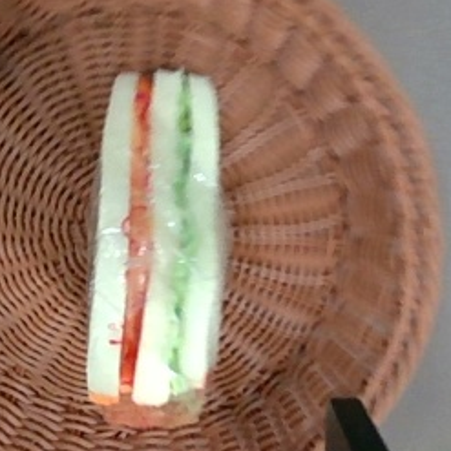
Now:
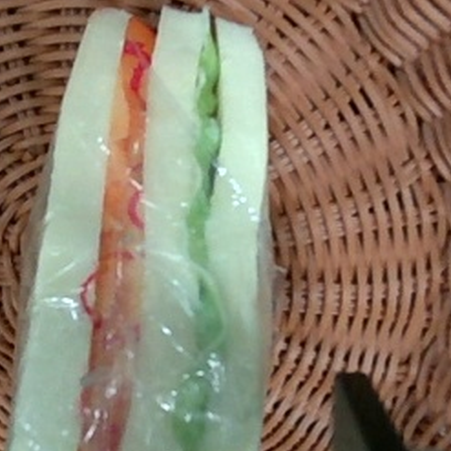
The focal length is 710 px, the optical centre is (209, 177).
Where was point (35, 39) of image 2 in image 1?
[84, 93]
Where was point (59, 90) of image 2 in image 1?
[100, 122]
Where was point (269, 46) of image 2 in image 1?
[221, 86]
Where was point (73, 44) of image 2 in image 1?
[107, 95]
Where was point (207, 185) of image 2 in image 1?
[184, 168]
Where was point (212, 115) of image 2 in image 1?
[186, 131]
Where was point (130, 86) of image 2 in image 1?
[140, 118]
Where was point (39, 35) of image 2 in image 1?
[86, 90]
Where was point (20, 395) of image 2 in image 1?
[95, 282]
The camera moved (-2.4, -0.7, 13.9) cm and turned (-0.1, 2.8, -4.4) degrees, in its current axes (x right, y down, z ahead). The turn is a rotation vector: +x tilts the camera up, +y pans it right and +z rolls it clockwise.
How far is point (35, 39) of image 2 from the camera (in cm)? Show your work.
Match in image 1: (84, 93)
Lens distortion: small
Corrected for the turn = (84, 93) rotated by (0.1, -2.8, 4.4) degrees = (55, 80)
Disparity in y = 80 - 39 = 41 px
Pixels from centre = 80 - 177 = -97 px
Depth = (focal length * move down - pixels from centre * move ahead) / disparity = (710 * (-0.7) - (-97) * 13.9) / 41 = (-497 - (-1348.3)) / 41 = 851.3 / 41 = 20.8 cm
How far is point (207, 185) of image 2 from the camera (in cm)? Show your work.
Match in image 1: (184, 168)
Lens distortion: small
Corrected for the turn = (184, 168) rotated by (0.1, -2.8, 4.4) degrees = (150, 164)
Disparity in x = 150 - 207 = -57 px
Pixels from centre = 150 - 209 = -59 px
Depth = (focal length * move right - pixels from centre * move ahead) / disparity = (710 * (-2.4) - (-59) * 13.9) / (-57) = (-1704 - (-820.1)) / (-57) = -883.9 / (-57) = 15.5 cm
